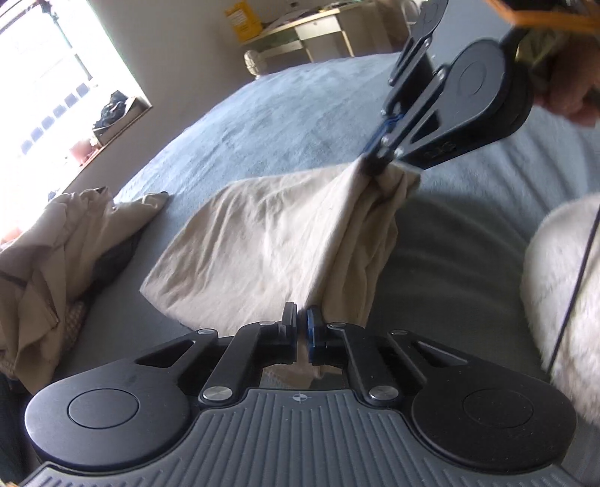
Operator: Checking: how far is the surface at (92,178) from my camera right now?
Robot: Maybe 1210 mm.
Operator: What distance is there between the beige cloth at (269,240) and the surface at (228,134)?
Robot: That's roughly 498 mm.
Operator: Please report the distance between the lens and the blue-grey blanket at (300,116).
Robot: 538 mm from the camera.
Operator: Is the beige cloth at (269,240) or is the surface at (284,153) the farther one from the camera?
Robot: That's the surface at (284,153).
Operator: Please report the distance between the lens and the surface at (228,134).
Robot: 647 mm or so.
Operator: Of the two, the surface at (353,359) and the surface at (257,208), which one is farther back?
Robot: The surface at (257,208) lies farther out.
